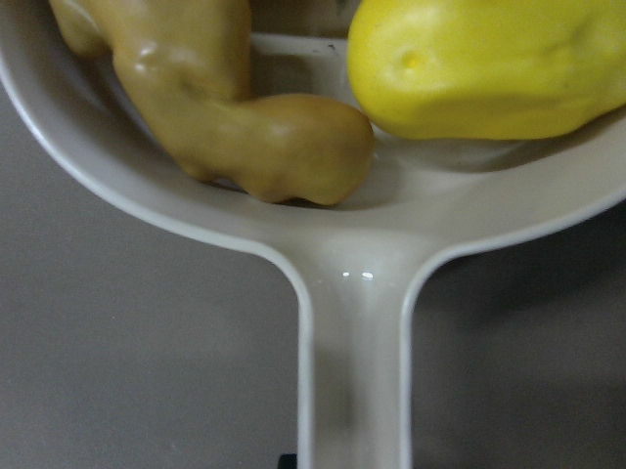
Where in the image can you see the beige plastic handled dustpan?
[353, 322]
